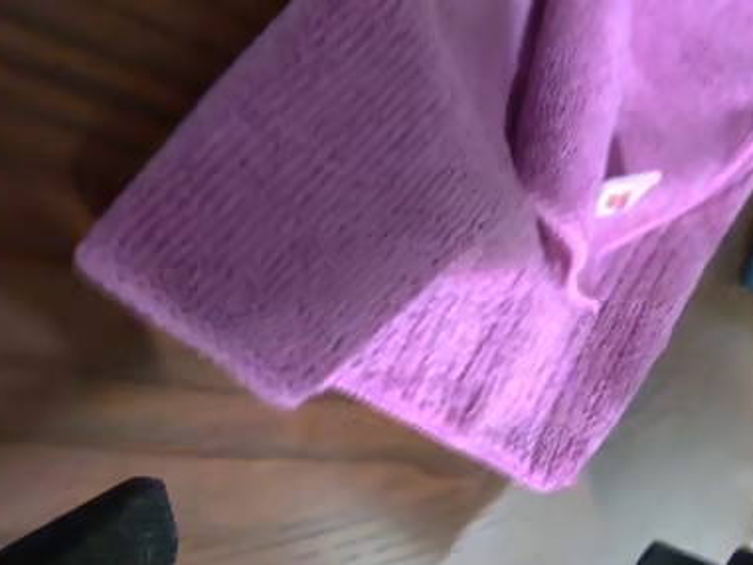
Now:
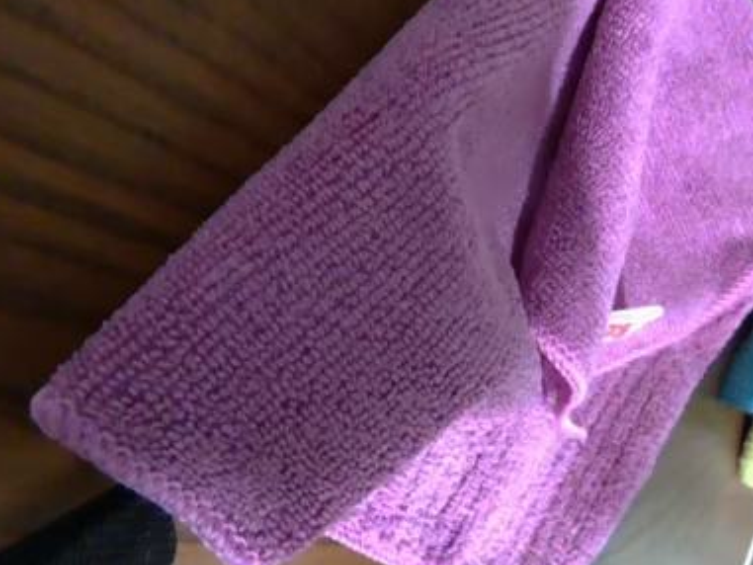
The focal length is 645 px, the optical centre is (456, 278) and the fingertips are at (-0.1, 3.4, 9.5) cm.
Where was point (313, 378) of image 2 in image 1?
[315, 222]
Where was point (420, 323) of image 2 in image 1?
[409, 172]
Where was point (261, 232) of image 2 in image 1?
[256, 95]
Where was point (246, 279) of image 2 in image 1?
[246, 137]
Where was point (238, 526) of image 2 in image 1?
[266, 362]
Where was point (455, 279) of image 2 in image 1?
[440, 131]
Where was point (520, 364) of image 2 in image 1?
[511, 213]
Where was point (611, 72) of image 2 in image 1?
out of view
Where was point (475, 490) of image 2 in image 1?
[491, 358]
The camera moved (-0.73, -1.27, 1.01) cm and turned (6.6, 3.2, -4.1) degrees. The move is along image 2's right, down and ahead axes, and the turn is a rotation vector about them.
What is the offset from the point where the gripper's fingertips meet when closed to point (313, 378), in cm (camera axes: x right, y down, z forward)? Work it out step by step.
Same point in image 1: (315, 222)
Lens distortion: small
Without the rotation = (315, 222) rotated by (-6.6, -3.2, 4.1) degrees = (279, 285)
Shift in y = 285 - 378 = -93 px
Pixels from centre = 285 - 278 = 7 px
Depth = (focal length * move down - pixels from centre * move ahead) / shift = (645 * (-1.27) - 7 * 1.01) / (-93) = (-819.15 - 7.07) / (-93) = -826.22 / (-93) = 8.9 cm
Right of the camera = (x - centre x) * depth / focal length = (313 - 456) * 8.9 / 645 = -2.0 cm
Down from the camera = (y - centre y) * depth / focal length = (378 - 278) * 8.9 / 645 = 1.4 cm
From the fingertips = (right, down, depth) - fingertips = (-2.0, 1.4, 8.9) - (-0.1, 3.4, 9.5) = (-1.9, -2.0, -0.6) cm
Would closing now pinch that exact spot? no
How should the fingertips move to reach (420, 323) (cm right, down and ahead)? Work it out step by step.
Same point in image 1: (409, 172)
Lens distortion: small
Without the rotation = (409, 172) rotated by (-6.6, -3.2, 4.1) degrees = (378, 242)
Shift in y = 242 - 323 = -81 px
Pixels from centre = 242 - 278 = -36 px
Depth = (focal length * move down - pixels from centre * move ahead) / shift = (645 * (-1.27) - (-36) * 1.01) / (-81) = (-819.15 - (-36.36)) / (-81) = -782.79 / (-81) = 9.7 cm
Right of the camera = (x - centre x) * depth / focal length = (420 - 456) * 9.7 / 645 = -0.5 cm
Down from the camera = (y - centre y) * depth / focal length = (323 - 278) * 9.7 / 645 = 0.7 cm
From the fingertips = (right, down, depth) - fingertips = (-0.5, 0.7, 9.7) - (-0.1, 3.4, 9.5) = (-0.4, -2.7, 0.2) cm
Would closing now pinch that exact spot? no
